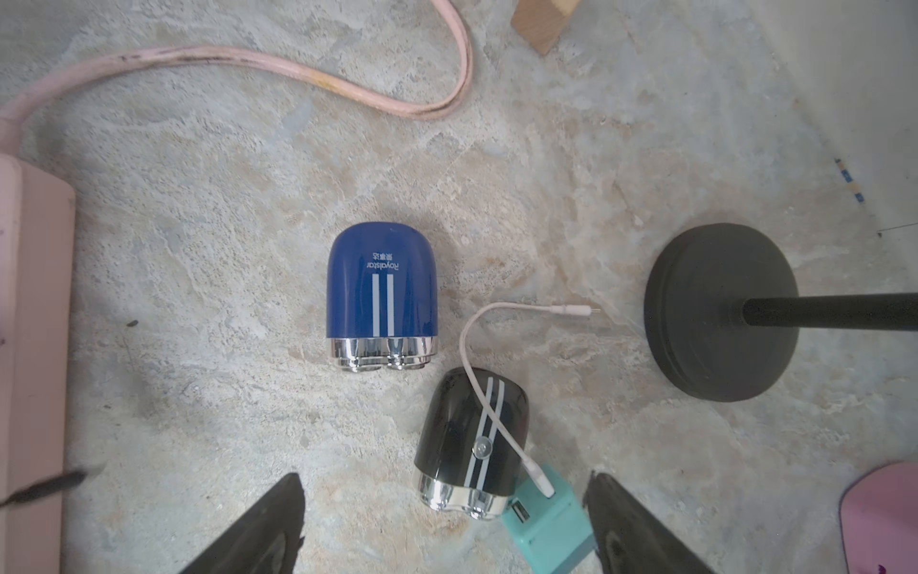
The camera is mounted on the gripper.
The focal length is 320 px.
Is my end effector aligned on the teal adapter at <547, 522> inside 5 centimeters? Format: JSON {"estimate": false}
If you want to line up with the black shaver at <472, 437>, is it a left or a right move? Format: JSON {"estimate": "right"}
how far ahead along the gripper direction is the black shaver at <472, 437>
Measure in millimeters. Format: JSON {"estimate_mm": 55}
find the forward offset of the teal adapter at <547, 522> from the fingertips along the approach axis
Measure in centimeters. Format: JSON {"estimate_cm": 3.9}
